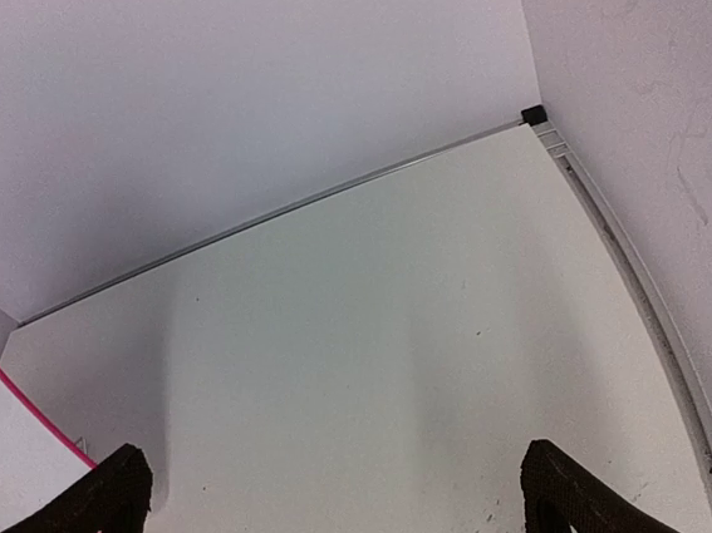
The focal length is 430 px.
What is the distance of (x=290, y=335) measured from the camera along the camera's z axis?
0.45 meters

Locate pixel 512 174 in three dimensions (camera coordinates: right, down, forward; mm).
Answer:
(175, -101, 454)

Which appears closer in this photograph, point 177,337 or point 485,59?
point 485,59

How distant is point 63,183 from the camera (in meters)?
0.54

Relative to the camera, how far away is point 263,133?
51.9cm

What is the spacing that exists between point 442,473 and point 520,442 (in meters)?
0.06

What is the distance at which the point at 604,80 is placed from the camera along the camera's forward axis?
0.30m

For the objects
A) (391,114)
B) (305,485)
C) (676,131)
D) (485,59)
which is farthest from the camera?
(391,114)

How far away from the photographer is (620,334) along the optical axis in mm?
304

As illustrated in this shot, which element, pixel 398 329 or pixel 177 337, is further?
pixel 177 337

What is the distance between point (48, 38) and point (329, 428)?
540mm

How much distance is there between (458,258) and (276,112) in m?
0.28

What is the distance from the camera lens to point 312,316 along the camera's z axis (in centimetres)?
44.8

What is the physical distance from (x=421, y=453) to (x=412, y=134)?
381 millimetres

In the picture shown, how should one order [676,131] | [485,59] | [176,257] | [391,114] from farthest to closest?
[176,257] > [391,114] > [485,59] > [676,131]

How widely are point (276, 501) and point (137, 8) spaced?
0.52 m

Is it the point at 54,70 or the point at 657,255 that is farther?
the point at 54,70

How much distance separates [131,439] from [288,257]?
0.30 metres

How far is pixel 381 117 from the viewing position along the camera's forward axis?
0.51 m

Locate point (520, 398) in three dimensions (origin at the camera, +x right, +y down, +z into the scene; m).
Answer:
(0.129, 0.103, 0.313)

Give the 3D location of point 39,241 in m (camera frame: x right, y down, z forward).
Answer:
(-0.559, -0.041, 0.624)

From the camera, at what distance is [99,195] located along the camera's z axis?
1.858ft

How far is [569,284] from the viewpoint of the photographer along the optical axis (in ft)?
1.15
